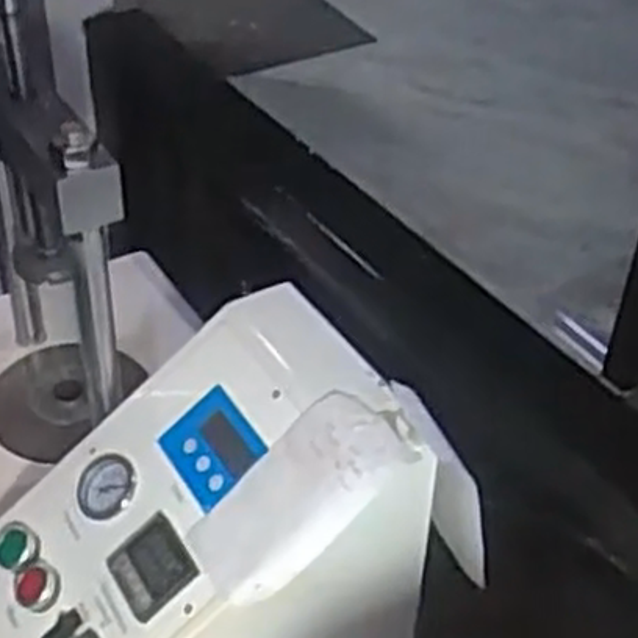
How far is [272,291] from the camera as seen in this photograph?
0.755 meters

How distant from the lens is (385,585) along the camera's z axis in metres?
0.711

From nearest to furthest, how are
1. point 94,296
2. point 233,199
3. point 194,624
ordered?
point 194,624
point 94,296
point 233,199

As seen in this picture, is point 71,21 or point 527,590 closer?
point 527,590

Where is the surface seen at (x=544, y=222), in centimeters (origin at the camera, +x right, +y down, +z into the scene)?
(46.6, -19.9, 231.9)

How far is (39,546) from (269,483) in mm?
171

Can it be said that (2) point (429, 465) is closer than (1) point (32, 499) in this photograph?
Yes

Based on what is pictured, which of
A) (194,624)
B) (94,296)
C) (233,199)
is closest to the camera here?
(194,624)

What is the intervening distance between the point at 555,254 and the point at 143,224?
142.9cm

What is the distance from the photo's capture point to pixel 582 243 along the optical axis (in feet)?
7.431

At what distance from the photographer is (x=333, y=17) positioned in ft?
8.959

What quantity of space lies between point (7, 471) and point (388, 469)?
1.075 ft

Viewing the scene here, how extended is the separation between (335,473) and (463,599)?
0.185 m

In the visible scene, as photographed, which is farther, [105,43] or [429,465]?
[105,43]

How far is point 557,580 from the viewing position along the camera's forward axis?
2.395ft

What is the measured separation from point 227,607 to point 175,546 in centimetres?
5.4

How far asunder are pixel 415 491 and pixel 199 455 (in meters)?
0.140

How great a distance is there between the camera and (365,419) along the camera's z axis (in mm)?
670

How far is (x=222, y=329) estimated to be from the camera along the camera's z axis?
2.421 feet

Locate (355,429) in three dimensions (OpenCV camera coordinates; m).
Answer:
(0.022, 0.066, 0.660)

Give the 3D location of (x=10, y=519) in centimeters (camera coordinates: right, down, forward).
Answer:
(-21.1, 13.7, 73.9)

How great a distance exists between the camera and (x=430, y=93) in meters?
2.618

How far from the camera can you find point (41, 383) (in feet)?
2.856
